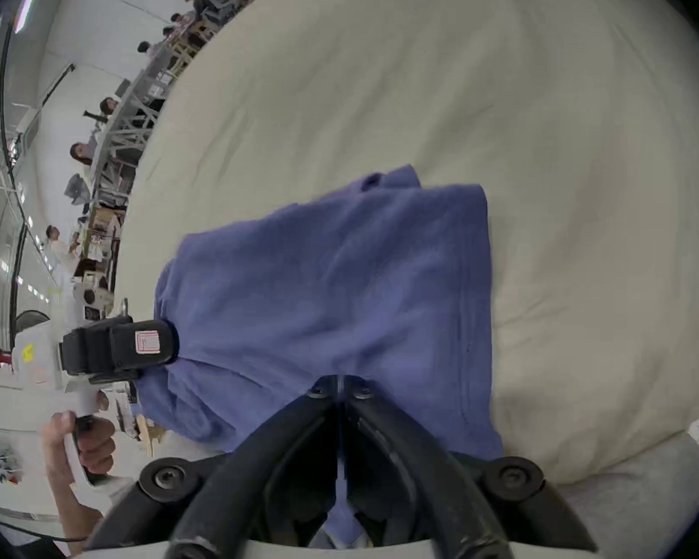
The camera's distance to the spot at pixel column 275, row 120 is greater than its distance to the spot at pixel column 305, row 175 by thirty-four millimetres.
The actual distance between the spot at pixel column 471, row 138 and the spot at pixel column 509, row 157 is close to twenty-five millimetres.
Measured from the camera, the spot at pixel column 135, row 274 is four hundred fifty millimetres away.
